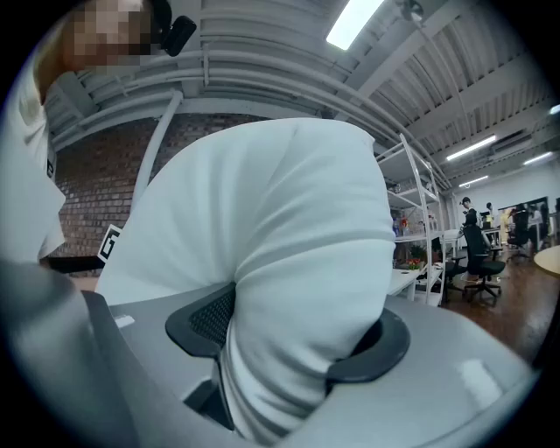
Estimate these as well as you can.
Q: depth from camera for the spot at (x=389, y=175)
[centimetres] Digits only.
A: 147.0
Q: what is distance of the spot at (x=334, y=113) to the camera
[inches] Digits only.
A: 57.1
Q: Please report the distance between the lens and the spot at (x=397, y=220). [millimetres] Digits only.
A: 1186
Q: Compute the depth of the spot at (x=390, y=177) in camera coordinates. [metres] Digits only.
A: 1.518
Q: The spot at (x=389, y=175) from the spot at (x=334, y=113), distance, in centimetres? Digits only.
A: 114.8
